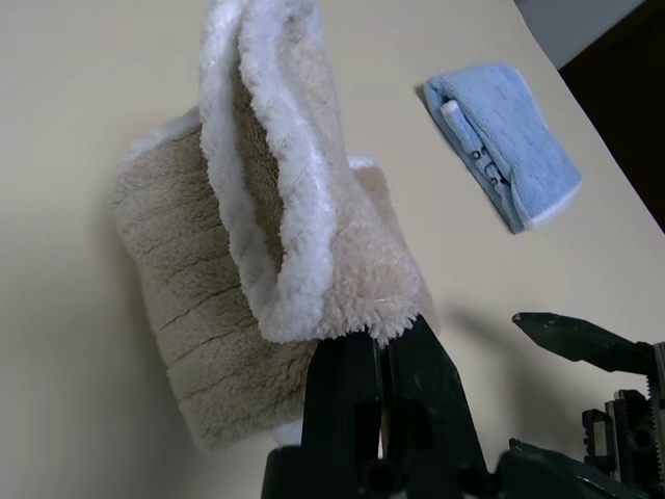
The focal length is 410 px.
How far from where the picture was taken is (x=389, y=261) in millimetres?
90

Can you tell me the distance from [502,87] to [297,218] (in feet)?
1.263

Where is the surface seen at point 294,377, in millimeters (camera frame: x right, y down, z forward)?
(-10, 35, 114)

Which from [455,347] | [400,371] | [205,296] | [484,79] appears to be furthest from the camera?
[484,79]

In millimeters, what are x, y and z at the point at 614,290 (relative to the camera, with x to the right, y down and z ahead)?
(294, 39, 422)

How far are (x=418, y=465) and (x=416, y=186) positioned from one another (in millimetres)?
288

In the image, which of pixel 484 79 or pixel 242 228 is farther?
pixel 484 79

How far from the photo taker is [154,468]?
6.78 inches

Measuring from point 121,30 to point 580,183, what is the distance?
15.81 inches

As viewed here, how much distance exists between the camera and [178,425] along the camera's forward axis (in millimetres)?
183

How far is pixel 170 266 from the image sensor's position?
13.4cm

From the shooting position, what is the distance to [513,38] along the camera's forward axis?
1.823 feet

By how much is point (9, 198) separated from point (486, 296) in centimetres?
30.5

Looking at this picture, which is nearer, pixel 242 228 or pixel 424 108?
pixel 242 228

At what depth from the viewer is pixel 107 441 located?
6.61 inches

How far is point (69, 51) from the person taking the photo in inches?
8.88

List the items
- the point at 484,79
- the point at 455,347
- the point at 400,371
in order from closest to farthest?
the point at 400,371 → the point at 455,347 → the point at 484,79

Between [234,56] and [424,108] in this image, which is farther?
[424,108]

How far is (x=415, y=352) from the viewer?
3.24 inches

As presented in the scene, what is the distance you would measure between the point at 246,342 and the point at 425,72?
369mm

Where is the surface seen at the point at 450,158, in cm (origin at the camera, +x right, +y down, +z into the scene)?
(10.7, -8.5, 36.8)

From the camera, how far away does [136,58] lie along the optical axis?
24.5 centimetres

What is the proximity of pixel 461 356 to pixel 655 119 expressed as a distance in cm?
136.5
